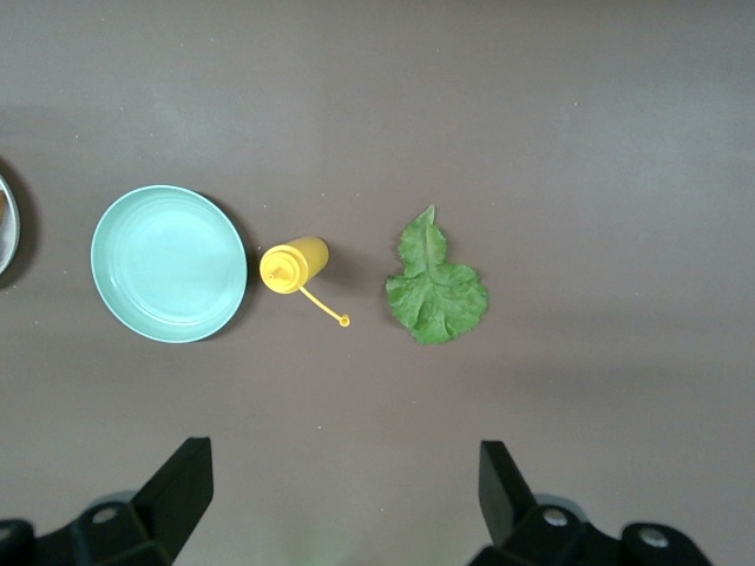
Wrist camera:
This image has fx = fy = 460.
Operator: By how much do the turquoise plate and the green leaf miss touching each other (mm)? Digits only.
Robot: 173
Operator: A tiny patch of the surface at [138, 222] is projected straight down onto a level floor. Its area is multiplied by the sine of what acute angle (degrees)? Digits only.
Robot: 76
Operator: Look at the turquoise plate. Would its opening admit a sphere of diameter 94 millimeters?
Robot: Yes
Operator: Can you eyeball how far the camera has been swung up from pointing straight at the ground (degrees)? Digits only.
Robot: 11
